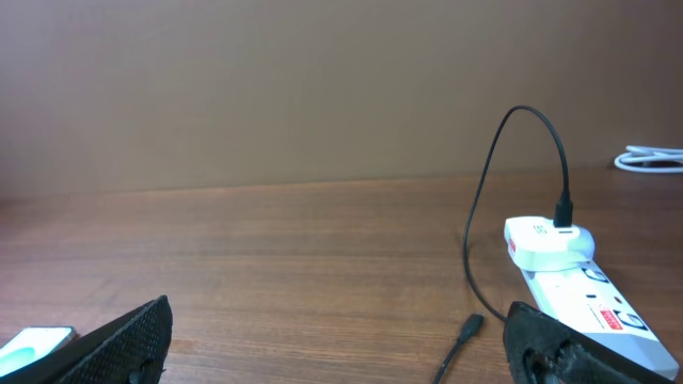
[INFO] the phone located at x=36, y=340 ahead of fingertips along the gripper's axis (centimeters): 18.8
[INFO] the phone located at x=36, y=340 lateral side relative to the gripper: left
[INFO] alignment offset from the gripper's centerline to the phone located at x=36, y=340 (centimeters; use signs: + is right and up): (-31.7, -22.0)
